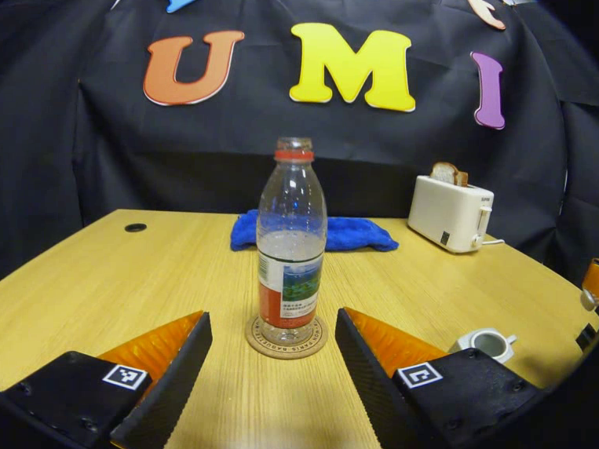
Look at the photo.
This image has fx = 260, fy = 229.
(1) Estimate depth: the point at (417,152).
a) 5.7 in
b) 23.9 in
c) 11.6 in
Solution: b
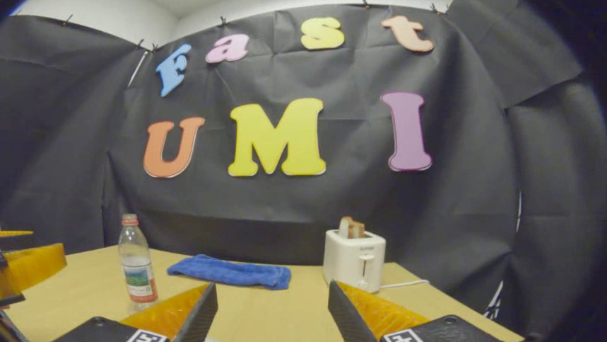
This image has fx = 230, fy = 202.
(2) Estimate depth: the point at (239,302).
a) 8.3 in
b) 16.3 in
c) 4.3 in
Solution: b
